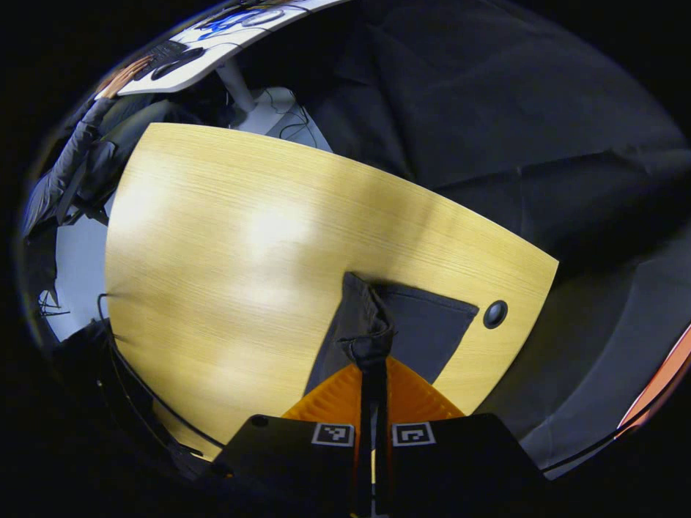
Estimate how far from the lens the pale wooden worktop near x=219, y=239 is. The range from the camera to the pale wooden worktop near x=219, y=239 is 0.196 metres.
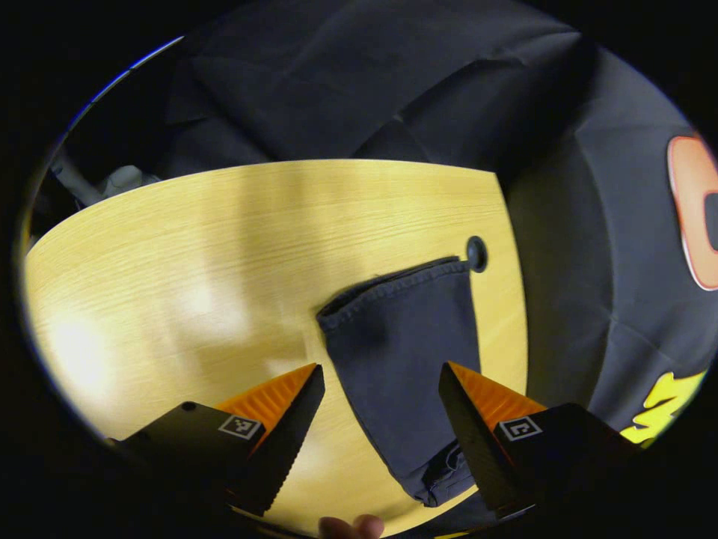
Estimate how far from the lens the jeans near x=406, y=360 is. The range from the camera to the jeans near x=406, y=360 is 0.225 metres.
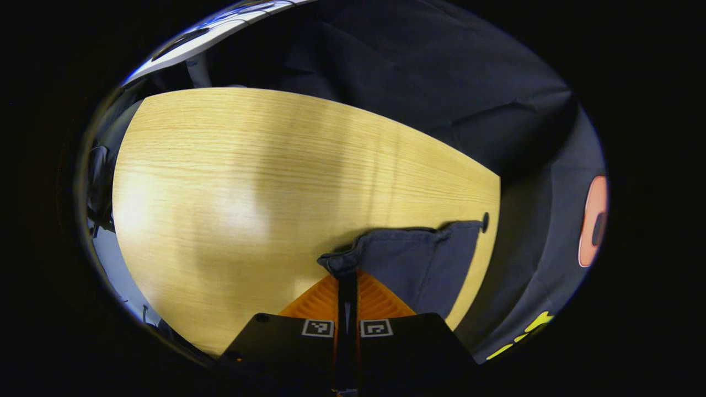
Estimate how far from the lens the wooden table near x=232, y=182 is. The range from the camera to the wooden table near x=232, y=182 is 0.123 metres.
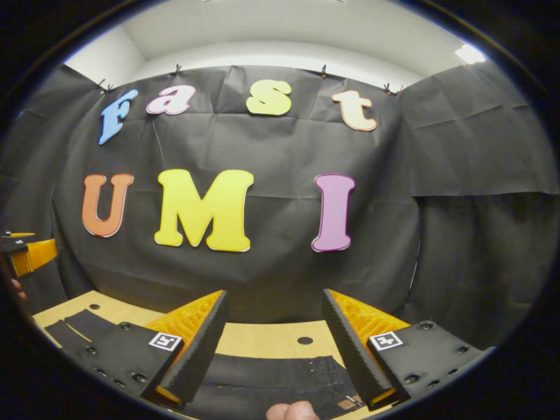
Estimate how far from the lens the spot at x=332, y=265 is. The range from the camera to the spot at x=332, y=265 is 0.795 metres.
